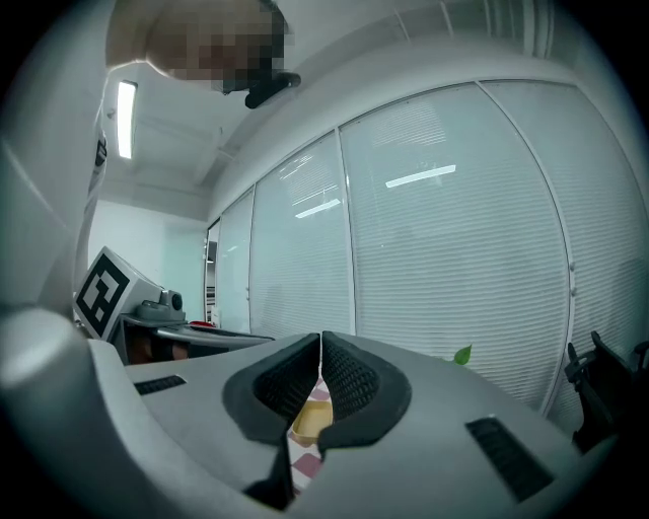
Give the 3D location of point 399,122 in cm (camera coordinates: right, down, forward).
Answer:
(47.3, -85.9, 72.9)

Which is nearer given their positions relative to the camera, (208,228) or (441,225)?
(441,225)

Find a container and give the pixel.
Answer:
[309,417]

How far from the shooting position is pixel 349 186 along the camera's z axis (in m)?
0.89

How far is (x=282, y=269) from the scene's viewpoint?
45.13 inches

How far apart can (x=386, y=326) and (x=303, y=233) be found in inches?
30.65

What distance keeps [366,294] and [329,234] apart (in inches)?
16.57

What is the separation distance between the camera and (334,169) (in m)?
0.97

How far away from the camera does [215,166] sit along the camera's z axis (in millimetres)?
2319

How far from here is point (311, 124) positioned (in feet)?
3.81

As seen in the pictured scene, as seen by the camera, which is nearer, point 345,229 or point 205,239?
point 345,229

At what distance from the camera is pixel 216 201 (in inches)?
94.15

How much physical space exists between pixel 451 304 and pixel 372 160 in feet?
2.88

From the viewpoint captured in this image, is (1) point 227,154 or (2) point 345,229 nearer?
(2) point 345,229

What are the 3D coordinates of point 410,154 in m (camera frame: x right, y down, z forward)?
(0.473, -0.567, 0.691)

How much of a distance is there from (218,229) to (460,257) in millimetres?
3060

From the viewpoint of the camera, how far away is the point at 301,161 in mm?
1179

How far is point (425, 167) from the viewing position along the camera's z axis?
0.64 meters
